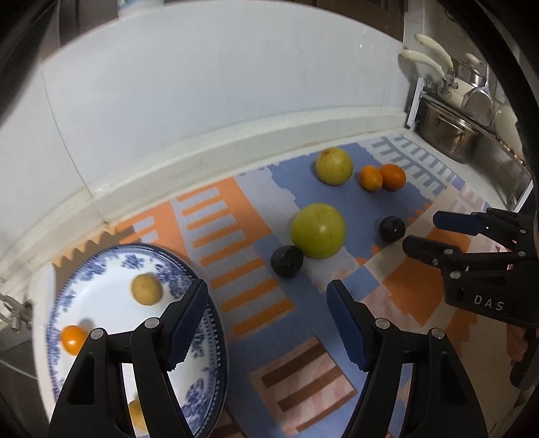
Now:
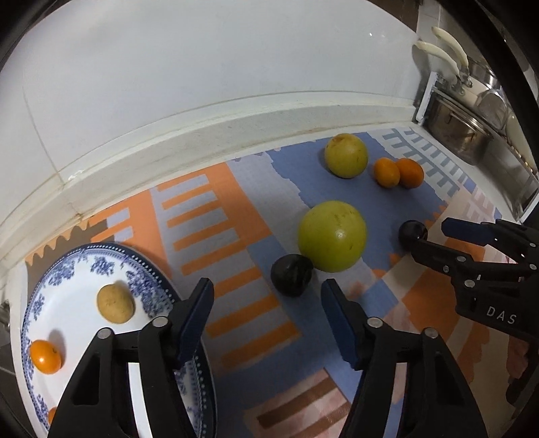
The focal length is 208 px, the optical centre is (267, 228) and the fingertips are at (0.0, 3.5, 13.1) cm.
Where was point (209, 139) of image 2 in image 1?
[218, 158]
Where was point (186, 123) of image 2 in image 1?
[197, 144]
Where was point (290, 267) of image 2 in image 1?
[285, 255]
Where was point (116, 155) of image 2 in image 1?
[139, 172]
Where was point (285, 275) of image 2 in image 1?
[281, 262]
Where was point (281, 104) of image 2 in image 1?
[278, 124]
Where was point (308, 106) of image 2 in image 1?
[302, 123]
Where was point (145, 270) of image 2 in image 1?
[172, 262]
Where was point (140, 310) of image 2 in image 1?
[167, 293]
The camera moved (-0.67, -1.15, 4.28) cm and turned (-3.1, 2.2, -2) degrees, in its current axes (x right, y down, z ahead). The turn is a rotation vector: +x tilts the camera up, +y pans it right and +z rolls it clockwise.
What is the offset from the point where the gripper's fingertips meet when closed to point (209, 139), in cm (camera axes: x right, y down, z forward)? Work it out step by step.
Same point in image 1: (218, 158)
Lens distortion: small
With the camera's turn undone = (218, 158) rotated by (3.1, -2.2, 2) degrees = (211, 143)
Parallax in y = 143 − 139 = 4 px, too small to triangulate
Depth ≈ 21.5 cm
Right of the camera ≈ -6.6 cm
Down from the camera ≈ -10.2 cm
From the fingertips = (right, down, depth) − fingertips = (-6.6, -10.2, 21.5) − (0.0, 3.5, 13.1) = (-6.6, -13.7, 8.4) cm
Between the fingers? no
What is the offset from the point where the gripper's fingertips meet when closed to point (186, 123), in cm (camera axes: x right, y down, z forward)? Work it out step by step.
Same point in image 1: (197, 144)
Lens distortion: too large to triangulate
Depth ≈ 19.5 cm
Right of the camera ≈ -9.0 cm
Down from the camera ≈ -11.7 cm
From the fingertips = (right, down, depth) − fingertips = (-9.0, -11.7, 19.5) − (0.0, 3.5, 13.1) = (-9.0, -15.2, 6.4) cm
Between the fingers? no
